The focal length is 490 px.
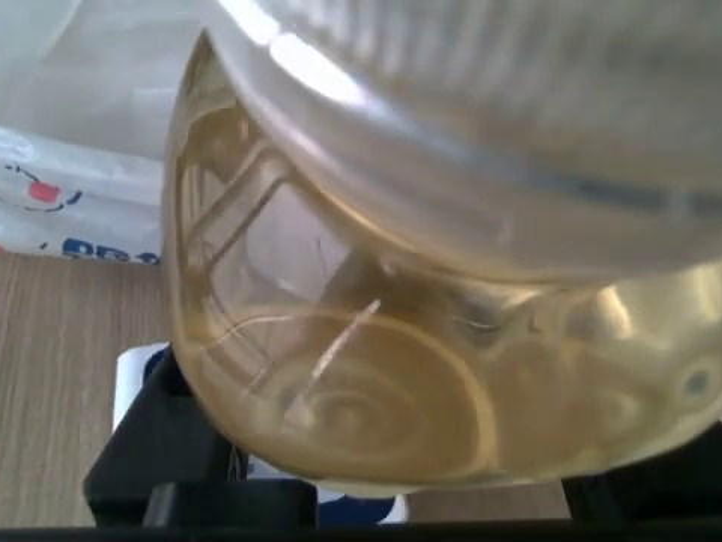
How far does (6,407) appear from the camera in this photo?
0.688 ft

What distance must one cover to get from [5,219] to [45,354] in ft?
0.25

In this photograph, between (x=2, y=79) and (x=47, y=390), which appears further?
(x=2, y=79)

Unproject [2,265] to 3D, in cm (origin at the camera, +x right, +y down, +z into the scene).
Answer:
(-19.3, -0.3, 25.5)

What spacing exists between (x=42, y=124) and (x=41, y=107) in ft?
0.04

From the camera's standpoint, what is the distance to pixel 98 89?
0.34 metres

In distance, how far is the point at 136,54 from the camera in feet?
1.17

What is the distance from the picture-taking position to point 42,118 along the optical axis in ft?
1.02

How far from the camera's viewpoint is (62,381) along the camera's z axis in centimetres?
22.4

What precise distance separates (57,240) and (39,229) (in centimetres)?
1.0

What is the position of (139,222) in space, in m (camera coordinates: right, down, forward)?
(-0.121, -0.027, 0.262)

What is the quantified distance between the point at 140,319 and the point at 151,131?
0.505ft

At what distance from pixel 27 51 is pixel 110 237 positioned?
0.15 m

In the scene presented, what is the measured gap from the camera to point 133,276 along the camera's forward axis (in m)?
0.27

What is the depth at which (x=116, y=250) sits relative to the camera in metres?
0.27

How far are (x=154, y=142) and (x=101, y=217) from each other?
0.10 meters

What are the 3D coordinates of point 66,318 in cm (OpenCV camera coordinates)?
(-15.1, 2.4, 24.5)

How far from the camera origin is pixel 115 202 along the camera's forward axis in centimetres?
24.8

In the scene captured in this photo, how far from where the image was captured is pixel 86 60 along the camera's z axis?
0.33 meters
